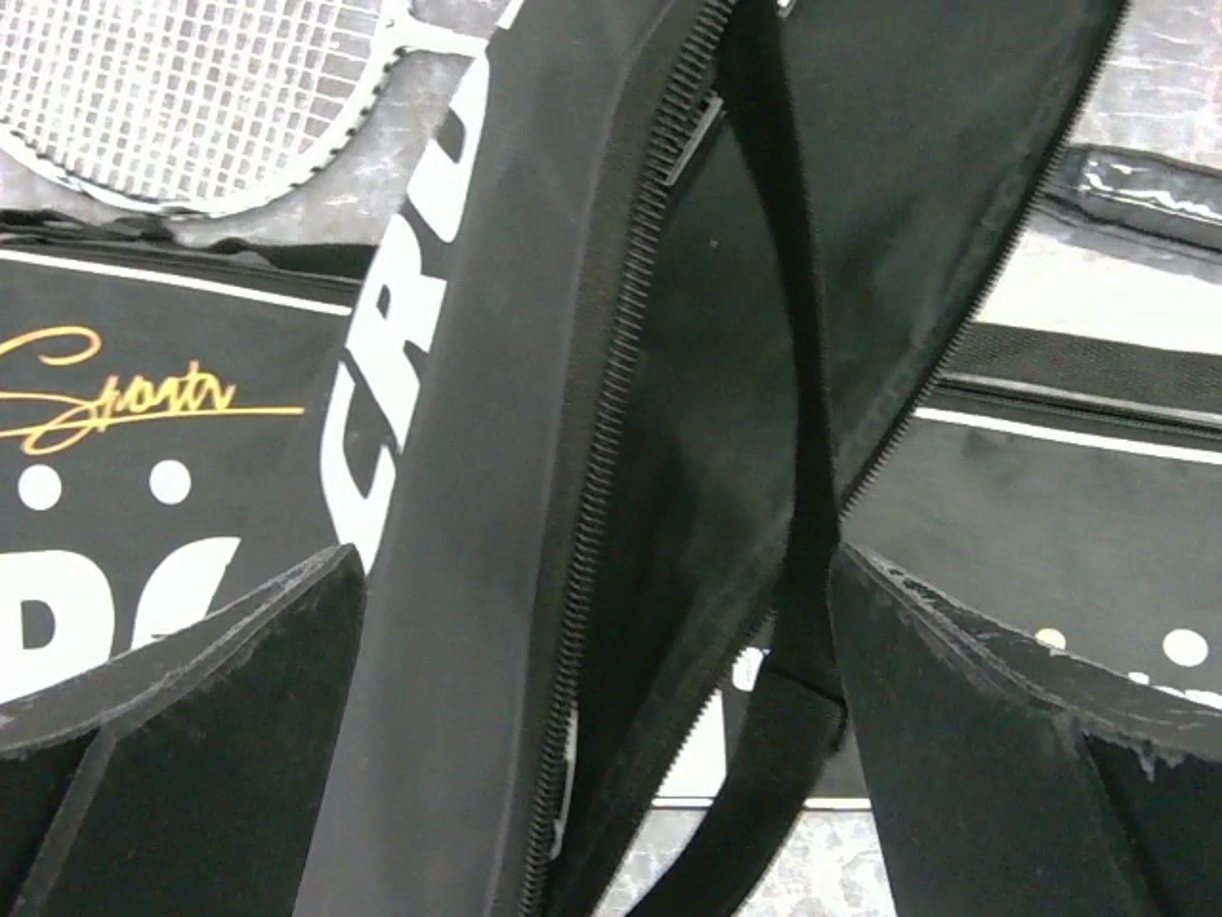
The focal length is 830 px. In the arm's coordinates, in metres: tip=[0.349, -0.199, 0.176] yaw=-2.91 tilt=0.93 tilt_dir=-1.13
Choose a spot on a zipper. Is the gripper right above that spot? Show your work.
Zipper: pixel (692, 71)
Going straight down, the gripper lands at: (653, 542)
Gap right in the image ≈ 0.023 m
Gap up in the image ≈ 0.076 m
Image right, in the arm's axes = (cos(yaw), sin(yaw)) = (cos(-2.91), sin(-2.91)) = (-0.973, -0.230)
Image up, in the arm's axes = (-sin(yaw), cos(yaw)) = (0.230, -0.973)
Move = gap right × image right + gap up × image up = 0.023 × (-0.973, -0.230) + 0.076 × (0.230, -0.973) = (-0.005, -0.079) m
New position = tip + move = (0.349, -0.199) + (-0.005, -0.079) = (0.344, -0.278) m
Length of the move = √((-0.005)² + (-0.079)²) = 0.079 m
Lined up (within 0.02 m)? 0.079 ≥ 0.02, so no
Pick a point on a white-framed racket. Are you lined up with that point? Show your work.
White-framed racket: pixel (174, 104)
Going straight down, the gripper lands at: (653, 542)
Gap right in the image ≈ -0.233 m
Gap up in the image ≈ 0.179 m
Image right, in the arm's axes = (cos(yaw), sin(yaw)) = (cos(-2.91), sin(-2.91)) = (-0.973, -0.230)
Image up, in the arm's axes = (-sin(yaw), cos(yaw)) = (0.230, -0.973)
Move = gap right × image right + gap up × image up = -0.233 × (-0.973, -0.230) + 0.179 × (0.230, -0.973) = (0.268, -0.121) m
New position = tip + move = (0.349, -0.199) + (0.268, -0.121) = (0.617, -0.320) m
Length of the move = √(0.268² + (-0.121)²) = 0.294 m
Lined up (within 0.02 m)? 0.294 ≥ 0.02, so no
